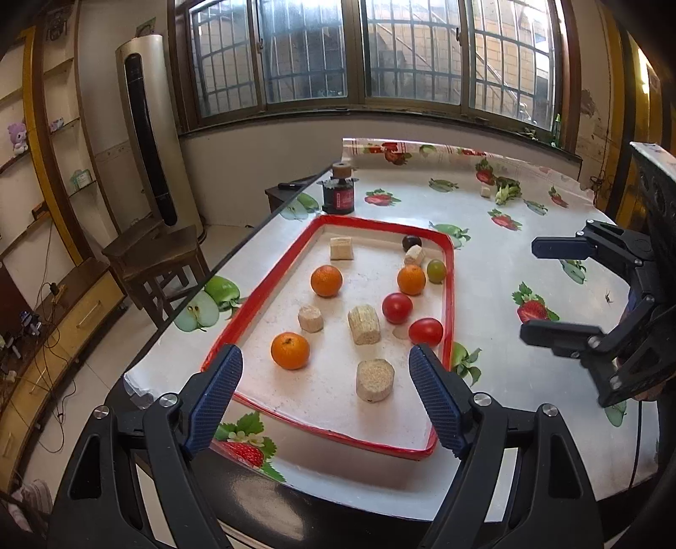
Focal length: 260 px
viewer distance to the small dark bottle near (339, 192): 436mm.
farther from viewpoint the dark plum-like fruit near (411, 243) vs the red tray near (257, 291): The dark plum-like fruit.
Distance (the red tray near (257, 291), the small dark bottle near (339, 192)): 246mm.
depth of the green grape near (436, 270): 297mm.
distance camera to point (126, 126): 1154mm.
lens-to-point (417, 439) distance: 170mm.
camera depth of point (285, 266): 326mm.
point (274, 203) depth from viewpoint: 1314mm.
